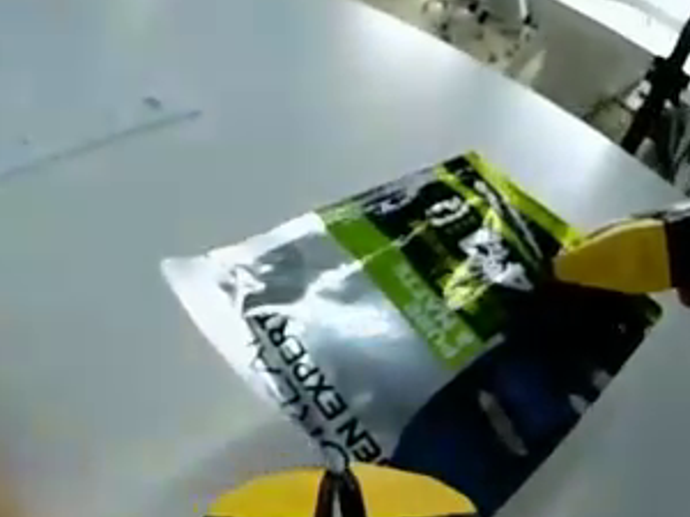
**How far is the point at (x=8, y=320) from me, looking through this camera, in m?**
0.216 m

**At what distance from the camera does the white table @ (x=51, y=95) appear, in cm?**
37.4 cm

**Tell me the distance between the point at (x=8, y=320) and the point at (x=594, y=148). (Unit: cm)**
60.7 cm

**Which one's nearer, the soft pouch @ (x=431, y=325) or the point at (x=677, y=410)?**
the soft pouch @ (x=431, y=325)

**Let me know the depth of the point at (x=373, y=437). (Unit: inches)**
5.2 in

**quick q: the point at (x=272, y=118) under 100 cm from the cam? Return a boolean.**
true

